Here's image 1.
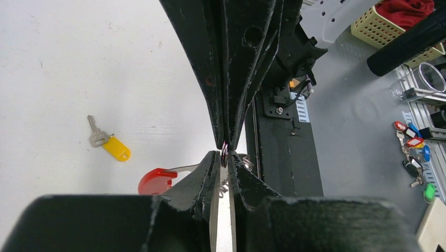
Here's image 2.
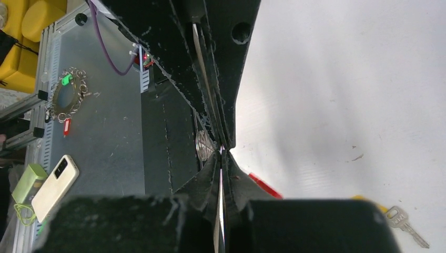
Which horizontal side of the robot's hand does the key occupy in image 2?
right
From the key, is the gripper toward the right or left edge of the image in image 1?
right
